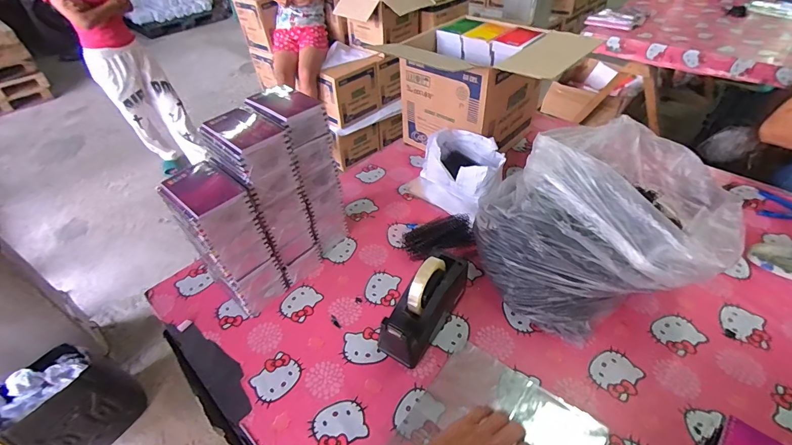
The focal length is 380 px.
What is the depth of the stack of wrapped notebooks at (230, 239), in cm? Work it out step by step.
Opposite edges: (186, 169), (271, 302)
Physical span ≈ 29.3 cm
Span in the image = √((271 - 186)² + (302 - 169)²) = 158 px
Distance from the camera = focal length · physical span / span in the image = 380 · 29.3 / 158 = 70.5 cm
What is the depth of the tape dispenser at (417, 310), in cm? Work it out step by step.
Opposite edges: (459, 258), (391, 358)
Physical span ≈ 21.9 cm
Span in the image = √((459 - 391)² + (358 - 258)²) = 121 px
Distance from the camera = focal length · physical span / span in the image = 380 · 21.9 / 121 = 68.8 cm
